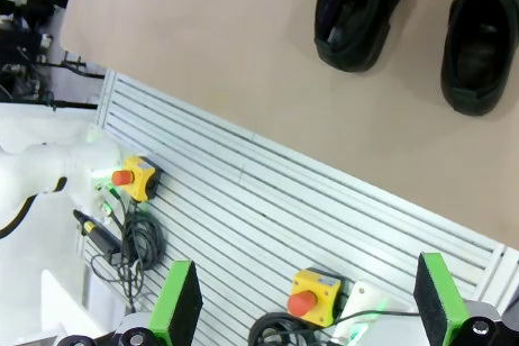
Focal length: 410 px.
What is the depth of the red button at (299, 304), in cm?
67.0
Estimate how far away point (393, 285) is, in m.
0.638
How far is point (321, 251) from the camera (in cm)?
70.4
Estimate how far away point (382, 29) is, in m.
0.472
